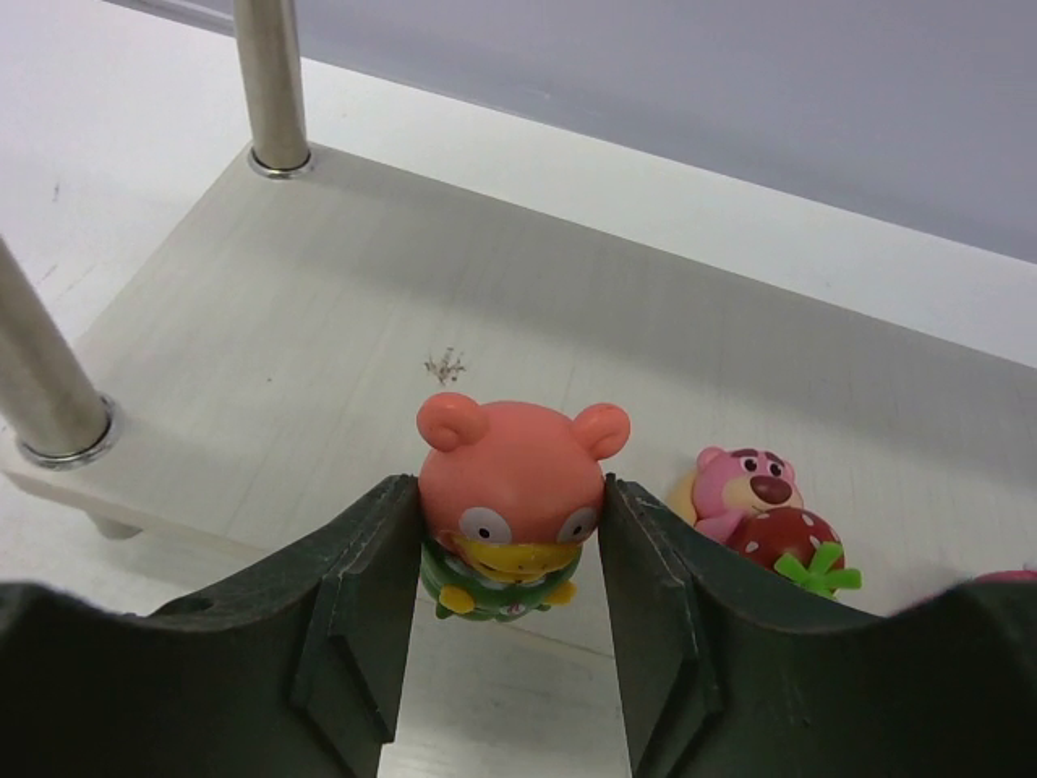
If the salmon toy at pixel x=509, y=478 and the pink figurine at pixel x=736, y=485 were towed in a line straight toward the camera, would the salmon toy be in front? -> yes
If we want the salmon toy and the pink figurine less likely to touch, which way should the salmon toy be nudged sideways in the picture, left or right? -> left
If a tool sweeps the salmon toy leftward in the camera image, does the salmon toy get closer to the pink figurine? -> no
